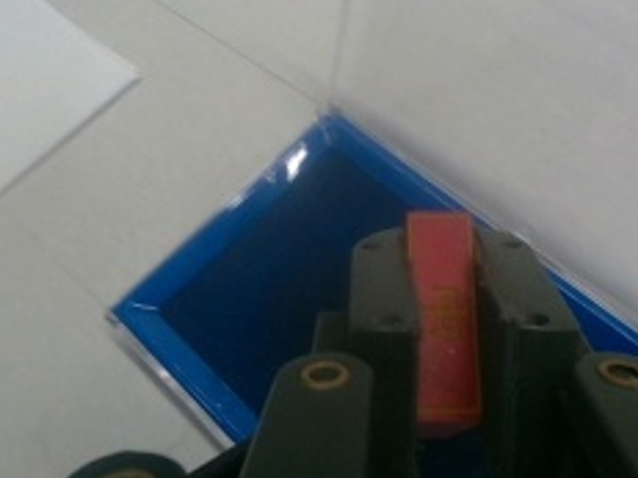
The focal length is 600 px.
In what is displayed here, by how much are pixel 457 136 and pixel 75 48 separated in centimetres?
14.3

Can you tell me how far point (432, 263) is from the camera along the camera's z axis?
101mm

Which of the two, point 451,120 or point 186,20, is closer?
point 451,120

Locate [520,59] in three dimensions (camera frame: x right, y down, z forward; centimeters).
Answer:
(6.7, -6.0, 19.5)

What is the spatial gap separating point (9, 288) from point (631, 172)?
0.623 feet

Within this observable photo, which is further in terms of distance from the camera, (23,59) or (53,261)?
(23,59)

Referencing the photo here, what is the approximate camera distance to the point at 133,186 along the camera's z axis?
199mm

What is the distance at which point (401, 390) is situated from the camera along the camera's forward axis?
78 millimetres

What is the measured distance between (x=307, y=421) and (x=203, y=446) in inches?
4.17

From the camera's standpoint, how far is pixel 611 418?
0.060 metres

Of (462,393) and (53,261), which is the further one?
(53,261)

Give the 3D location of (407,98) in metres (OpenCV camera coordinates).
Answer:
(0.029, -0.046, 0.196)

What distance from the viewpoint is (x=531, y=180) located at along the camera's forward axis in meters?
0.176

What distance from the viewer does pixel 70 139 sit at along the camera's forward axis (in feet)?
0.694

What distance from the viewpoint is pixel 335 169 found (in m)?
0.170

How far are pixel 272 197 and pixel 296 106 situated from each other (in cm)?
4.7

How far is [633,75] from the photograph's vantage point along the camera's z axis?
185mm

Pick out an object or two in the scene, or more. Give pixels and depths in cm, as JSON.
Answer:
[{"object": "shallow blue-lined box", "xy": [255, 280], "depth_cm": 15.9}, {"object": "thin red block", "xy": [443, 357], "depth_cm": 9.0}]
